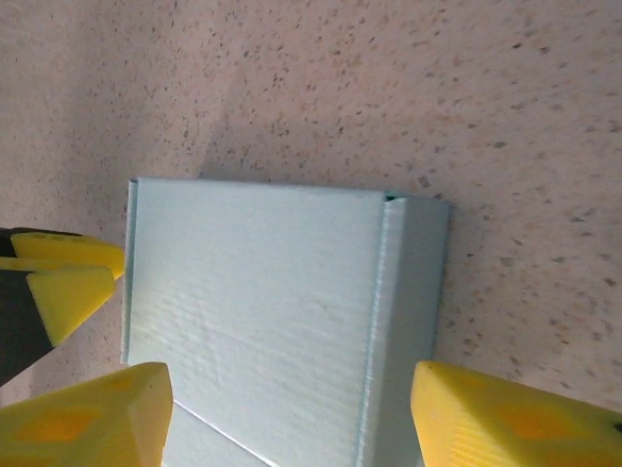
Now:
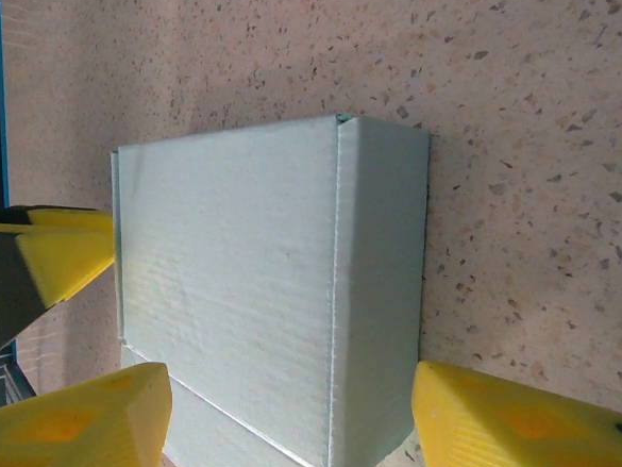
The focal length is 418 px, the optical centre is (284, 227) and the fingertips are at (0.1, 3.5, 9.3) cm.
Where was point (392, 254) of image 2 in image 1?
[416, 313]
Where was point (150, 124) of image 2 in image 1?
[159, 150]
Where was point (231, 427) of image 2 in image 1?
[249, 461]
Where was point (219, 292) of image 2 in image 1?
[246, 332]
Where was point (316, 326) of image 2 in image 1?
[349, 375]
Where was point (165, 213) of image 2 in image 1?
[189, 250]
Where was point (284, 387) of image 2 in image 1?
[311, 428]
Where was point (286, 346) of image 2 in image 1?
[316, 390]
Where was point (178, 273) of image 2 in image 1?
[200, 309]
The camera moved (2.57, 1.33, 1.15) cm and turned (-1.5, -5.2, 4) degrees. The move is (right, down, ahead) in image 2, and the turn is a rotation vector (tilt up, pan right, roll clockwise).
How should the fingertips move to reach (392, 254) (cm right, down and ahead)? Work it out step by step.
Same point in image 1: (416, 313)
Lens distortion: small
Without the rotation = (416, 313) rotated by (1.5, 5.2, -4) degrees = (464, 293)
Shift in x = 464 − 392 = 72 px
Pixels from centre = 464 − 284 = 180 px
Depth = (focal length × move right − pixels from centre × move ahead) / shift = (418 × 2.57 − 180 × 1.15) / 72 = (1074.26 − 207) / 72 = 867.26 / 72 = 12.0 cm
Right of the camera = (x − centre x) × depth / focal length = (392 − 284) × 12.0 / 418 = 3.1 cm
Down from the camera = (y − centre y) × depth / focal length = (254 − 227) × 12.0 / 418 = 0.8 cm
Offset = (right, down, depth) − fingertips = (3.1, 0.8, 12.0) − (0.1, 3.5, 9.3) = (3.0, -2.7, 2.7) cm
Would the fingertips close on that exact spot? no
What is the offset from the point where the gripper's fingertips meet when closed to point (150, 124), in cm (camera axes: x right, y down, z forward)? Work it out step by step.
Same point in image 1: (159, 150)
Lens distortion: small
Without the rotation = (159, 150) rotated by (1.5, 5.2, -4) degrees = (194, 148)
Shift in x = 194 − 150 = 44 px
Pixels from centre = 194 − 284 = -90 px
Depth = (focal length × move right − pixels from centre × move ahead) / shift = (418 × 2.57 − (-90) × 1.15) / 44 = (1074.26 − (-103.5)) / 44 = 1177.76 / 44 = 26.8 cm
Right of the camera = (x − centre x) × depth / focal length = (150 − 284) × 26.8 / 418 = -8.6 cm
Down from the camera = (y − centre y) × depth / focal length = (124 − 227) × 26.8 / 418 = -6.6 cm
Offset = (right, down, depth) − fingertips = (-8.6, -6.6, 26.8) − (0.1, 3.5, 9.3) = (-8.7, -10.1, 17.5) cm
Would the fingertips close on that exact spot? no
